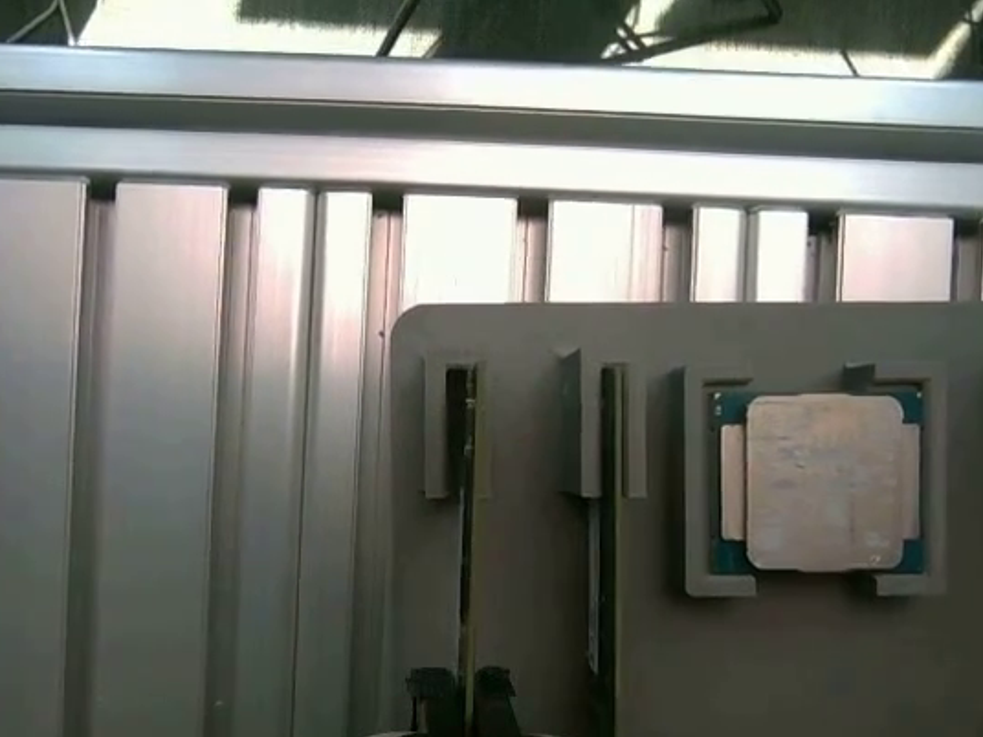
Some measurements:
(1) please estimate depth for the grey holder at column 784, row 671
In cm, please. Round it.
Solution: approx. 19 cm
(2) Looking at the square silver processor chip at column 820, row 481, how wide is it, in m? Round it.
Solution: approx. 0.04 m
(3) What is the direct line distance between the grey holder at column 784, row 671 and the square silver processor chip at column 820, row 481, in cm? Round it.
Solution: approx. 5 cm
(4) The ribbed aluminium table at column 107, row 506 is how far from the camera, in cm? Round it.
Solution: approx. 20 cm
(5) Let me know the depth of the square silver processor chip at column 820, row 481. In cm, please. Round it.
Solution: approx. 17 cm
